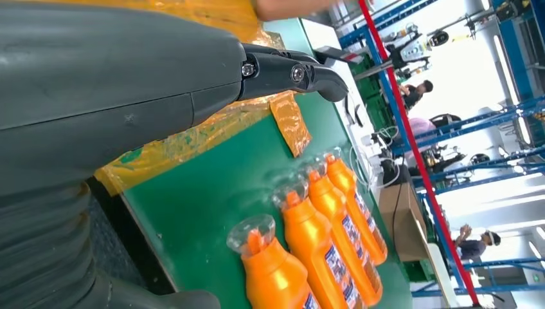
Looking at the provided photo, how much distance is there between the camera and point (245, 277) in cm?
34.6

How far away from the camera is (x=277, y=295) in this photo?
12.49 inches

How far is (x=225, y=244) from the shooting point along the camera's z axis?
33.8cm
